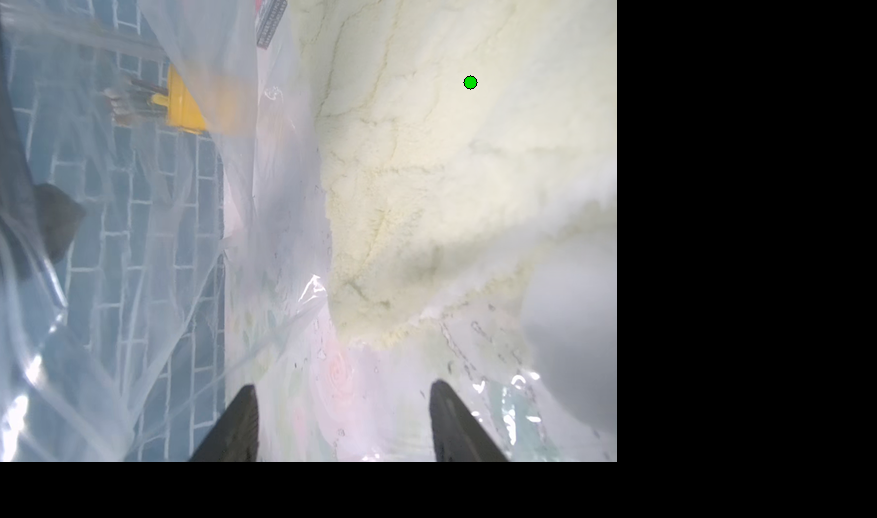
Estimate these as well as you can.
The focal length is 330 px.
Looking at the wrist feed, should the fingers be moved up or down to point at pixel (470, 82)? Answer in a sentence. From the wrist cam's viewpoint, getting the tool on pixel (470, 82) means going up.
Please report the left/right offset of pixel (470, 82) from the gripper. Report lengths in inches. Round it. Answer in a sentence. The off-center distance of pixel (470, 82) from the gripper centerline is 2 in right.
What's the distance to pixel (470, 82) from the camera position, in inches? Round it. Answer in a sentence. Pixel (470, 82) sits 6 in from the camera.
